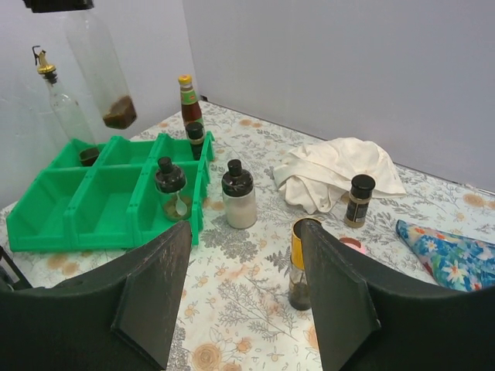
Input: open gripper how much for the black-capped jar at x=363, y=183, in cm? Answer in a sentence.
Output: The span of the black-capped jar at x=363, y=183 from edge to edge is 3.4 cm.
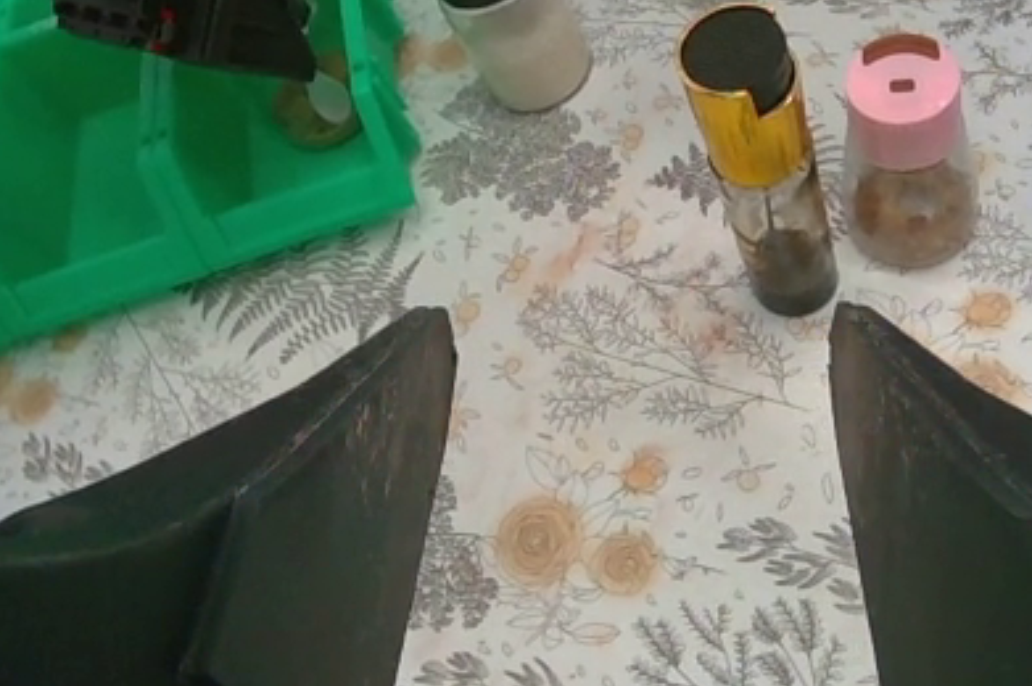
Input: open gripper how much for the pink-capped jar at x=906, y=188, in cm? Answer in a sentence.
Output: The span of the pink-capped jar at x=906, y=188 from edge to edge is 5.1 cm.
